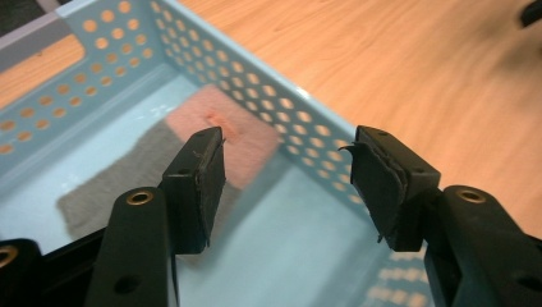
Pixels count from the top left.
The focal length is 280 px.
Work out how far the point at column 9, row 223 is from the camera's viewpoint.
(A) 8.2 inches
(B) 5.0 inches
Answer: (A) 8.2 inches
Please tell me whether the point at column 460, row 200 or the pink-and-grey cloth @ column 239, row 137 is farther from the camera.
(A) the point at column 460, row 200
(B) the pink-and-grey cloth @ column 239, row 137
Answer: (B) the pink-and-grey cloth @ column 239, row 137
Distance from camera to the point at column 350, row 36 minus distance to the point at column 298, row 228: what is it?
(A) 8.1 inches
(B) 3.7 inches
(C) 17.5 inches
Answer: (B) 3.7 inches
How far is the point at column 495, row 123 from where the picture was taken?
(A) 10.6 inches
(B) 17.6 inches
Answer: (A) 10.6 inches
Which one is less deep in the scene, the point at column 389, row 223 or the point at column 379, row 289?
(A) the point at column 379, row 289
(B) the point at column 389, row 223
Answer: (B) the point at column 389, row 223
